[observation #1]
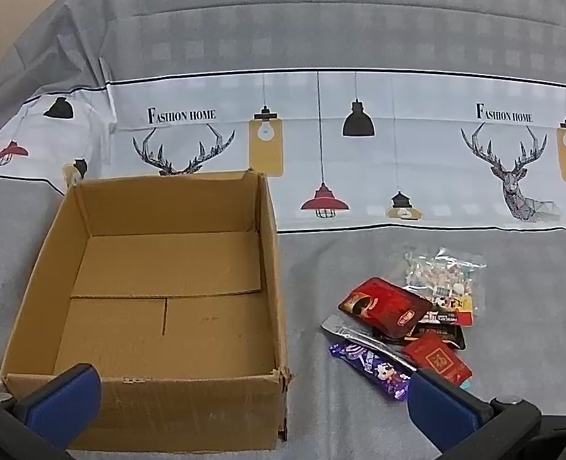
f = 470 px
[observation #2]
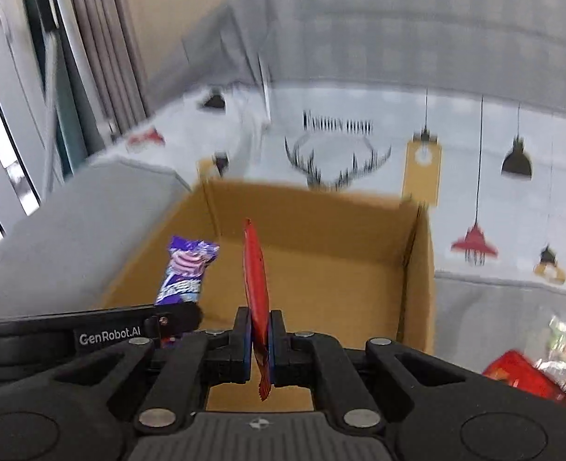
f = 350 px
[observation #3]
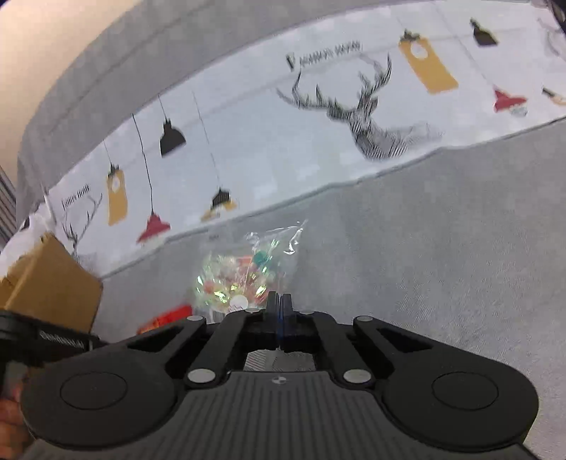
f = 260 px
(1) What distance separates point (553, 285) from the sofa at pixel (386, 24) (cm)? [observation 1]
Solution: 54.2
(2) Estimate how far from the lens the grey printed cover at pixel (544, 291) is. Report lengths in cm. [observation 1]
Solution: 65.5
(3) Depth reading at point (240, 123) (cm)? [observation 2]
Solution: 59.0
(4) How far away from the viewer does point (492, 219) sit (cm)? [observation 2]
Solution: 48.8
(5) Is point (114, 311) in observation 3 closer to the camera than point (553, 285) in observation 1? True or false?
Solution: True
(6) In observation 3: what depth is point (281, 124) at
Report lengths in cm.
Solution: 37.3
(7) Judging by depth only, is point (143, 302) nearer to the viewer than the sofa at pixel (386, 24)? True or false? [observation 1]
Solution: True
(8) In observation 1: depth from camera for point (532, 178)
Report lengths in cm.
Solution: 83.7
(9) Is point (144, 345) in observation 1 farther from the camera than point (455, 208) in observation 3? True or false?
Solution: True
